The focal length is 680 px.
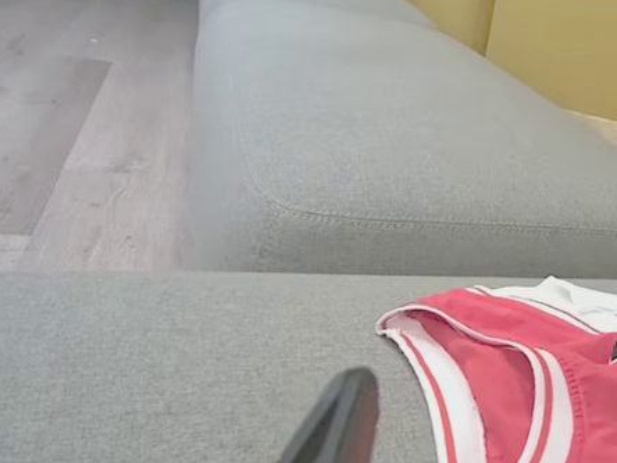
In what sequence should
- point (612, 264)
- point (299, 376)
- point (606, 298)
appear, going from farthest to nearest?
1. point (612, 264)
2. point (606, 298)
3. point (299, 376)

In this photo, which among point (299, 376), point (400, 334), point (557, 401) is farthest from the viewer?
point (400, 334)

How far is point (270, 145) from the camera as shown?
28.96 inches

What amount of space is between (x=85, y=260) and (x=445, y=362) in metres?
0.96

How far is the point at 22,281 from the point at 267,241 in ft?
0.83

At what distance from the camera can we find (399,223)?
636 millimetres

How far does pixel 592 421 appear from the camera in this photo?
0.858 ft

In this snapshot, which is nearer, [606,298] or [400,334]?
[400,334]

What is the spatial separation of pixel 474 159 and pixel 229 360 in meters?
0.47

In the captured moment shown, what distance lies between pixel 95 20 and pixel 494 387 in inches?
114.03

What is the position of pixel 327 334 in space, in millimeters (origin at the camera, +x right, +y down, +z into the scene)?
(9, 53, 359)

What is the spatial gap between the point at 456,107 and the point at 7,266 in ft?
2.37

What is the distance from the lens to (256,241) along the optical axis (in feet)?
2.11

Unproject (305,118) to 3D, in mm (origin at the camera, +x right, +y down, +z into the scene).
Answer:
(0, -120, 788)

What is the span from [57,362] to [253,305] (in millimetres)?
102

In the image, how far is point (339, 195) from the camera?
645 mm

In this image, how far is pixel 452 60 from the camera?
4.017 ft

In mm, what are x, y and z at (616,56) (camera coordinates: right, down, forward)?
(495, -295, 1070)

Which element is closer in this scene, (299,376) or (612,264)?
(299,376)

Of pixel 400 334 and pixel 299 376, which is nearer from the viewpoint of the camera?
pixel 299 376

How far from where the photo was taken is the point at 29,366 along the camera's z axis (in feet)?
1.05

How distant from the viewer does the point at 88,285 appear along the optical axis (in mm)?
408

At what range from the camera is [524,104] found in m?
1.00
